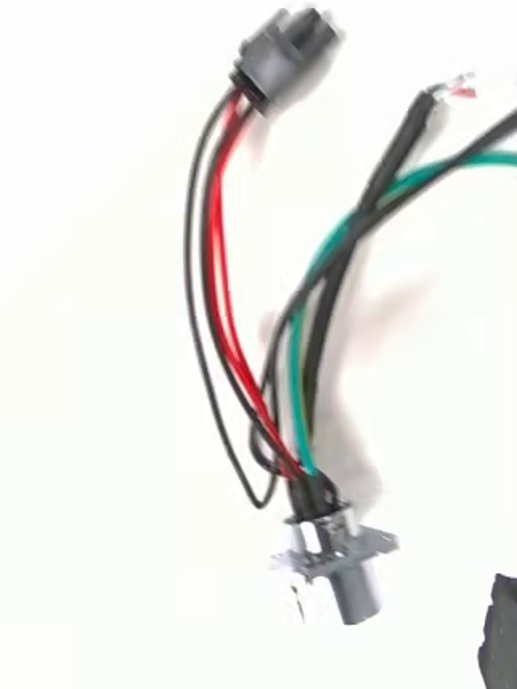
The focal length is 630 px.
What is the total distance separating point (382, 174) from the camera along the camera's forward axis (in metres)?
0.156

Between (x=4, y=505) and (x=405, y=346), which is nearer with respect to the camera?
(x=405, y=346)

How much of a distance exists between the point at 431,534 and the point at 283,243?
0.329ft

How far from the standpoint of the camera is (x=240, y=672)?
227mm

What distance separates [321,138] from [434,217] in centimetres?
3.6

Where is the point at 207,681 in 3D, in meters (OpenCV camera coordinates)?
(-0.018, 0.121, 0.231)

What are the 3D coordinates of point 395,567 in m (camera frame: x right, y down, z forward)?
(0.043, 0.070, 0.202)

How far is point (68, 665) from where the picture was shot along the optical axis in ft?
0.785

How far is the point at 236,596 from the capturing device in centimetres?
21.5

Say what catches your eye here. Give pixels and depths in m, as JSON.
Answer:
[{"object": "socket", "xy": [337, 572], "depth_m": 0.175}, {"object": "plug", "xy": [280, 57], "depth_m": 0.139}]

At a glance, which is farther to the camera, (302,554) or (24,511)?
(24,511)

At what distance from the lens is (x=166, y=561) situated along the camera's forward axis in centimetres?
21.5

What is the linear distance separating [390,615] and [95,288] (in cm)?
14.1

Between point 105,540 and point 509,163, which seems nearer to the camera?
point 509,163

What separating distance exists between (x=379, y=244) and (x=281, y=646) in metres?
0.143

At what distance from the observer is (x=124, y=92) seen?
0.534ft

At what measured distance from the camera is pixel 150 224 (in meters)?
0.174

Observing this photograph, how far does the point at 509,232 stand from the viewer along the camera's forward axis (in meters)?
0.161
